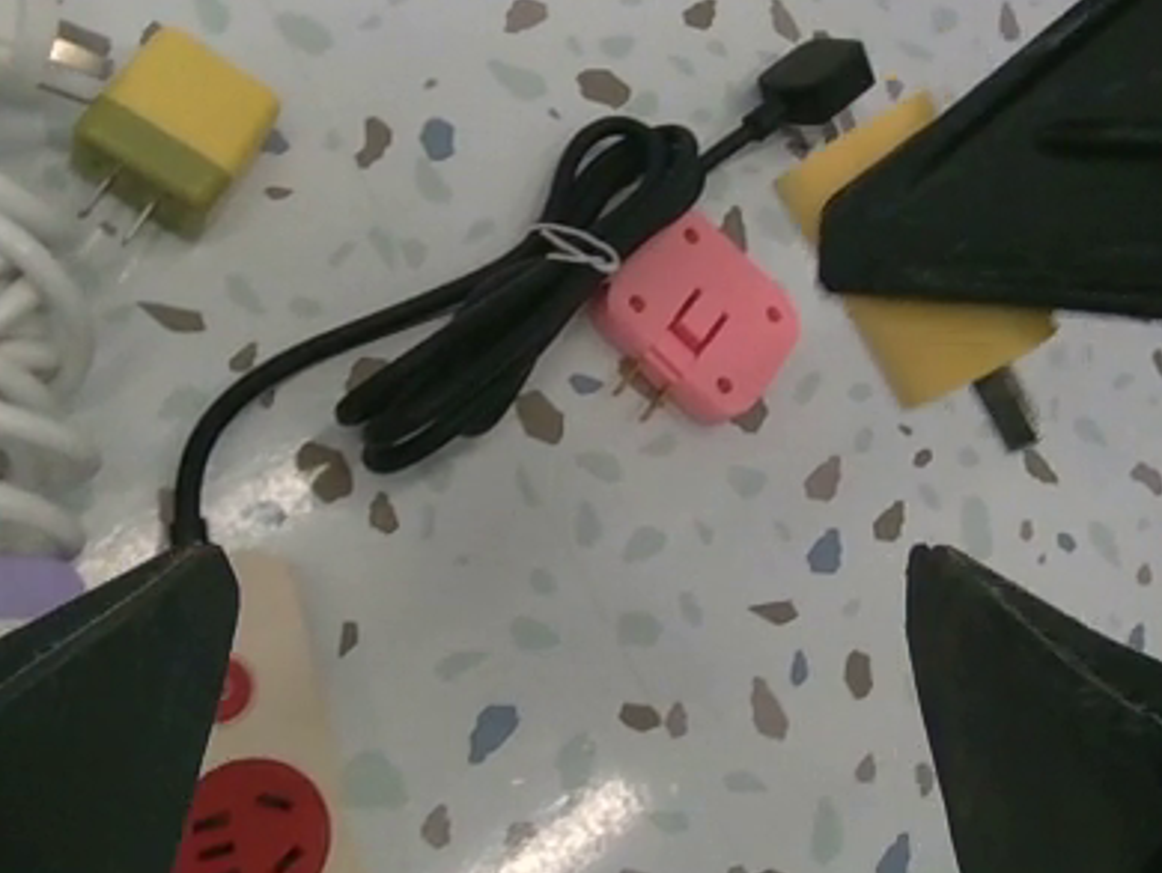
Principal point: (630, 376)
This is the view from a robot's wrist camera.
How many inches is the yellow plug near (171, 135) from the camera along each axis? The axes are x forward, y right, z down; give signed x, y, z.
(12.4, -4.9, -2.6)

